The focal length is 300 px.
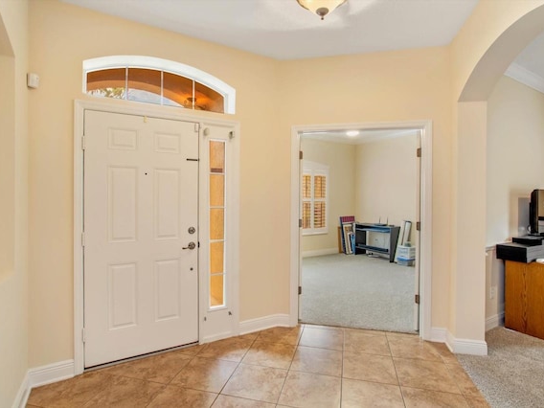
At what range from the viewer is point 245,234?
121 inches

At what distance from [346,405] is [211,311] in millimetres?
1449

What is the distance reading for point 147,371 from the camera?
2.41 metres

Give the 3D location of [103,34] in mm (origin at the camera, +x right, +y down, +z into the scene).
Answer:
(-1364, -1372, 2429)

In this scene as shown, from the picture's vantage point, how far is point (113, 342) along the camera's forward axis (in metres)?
2.49

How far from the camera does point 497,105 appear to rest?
331 centimetres

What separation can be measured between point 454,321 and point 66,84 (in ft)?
12.6

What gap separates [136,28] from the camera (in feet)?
8.38

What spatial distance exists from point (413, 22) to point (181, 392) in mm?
3445

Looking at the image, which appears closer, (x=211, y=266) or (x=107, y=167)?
(x=107, y=167)

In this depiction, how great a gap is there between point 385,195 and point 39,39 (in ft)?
22.1

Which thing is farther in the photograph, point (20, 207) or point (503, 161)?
point (503, 161)

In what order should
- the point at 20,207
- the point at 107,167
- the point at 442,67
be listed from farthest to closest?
1. the point at 442,67
2. the point at 107,167
3. the point at 20,207

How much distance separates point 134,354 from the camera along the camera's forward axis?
257 cm

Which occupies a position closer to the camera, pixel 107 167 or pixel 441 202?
pixel 107 167

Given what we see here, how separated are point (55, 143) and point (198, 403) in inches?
84.9

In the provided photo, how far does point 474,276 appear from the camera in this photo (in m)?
2.69

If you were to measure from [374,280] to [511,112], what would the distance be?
306 centimetres

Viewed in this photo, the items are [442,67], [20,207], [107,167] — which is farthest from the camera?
[442,67]

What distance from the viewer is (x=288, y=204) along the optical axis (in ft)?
10.6

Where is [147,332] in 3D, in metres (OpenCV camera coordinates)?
(-1.10, 1.13, 2.62)

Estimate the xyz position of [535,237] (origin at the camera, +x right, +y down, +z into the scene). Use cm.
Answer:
(293, 37, 330)

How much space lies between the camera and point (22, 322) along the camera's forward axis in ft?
6.80
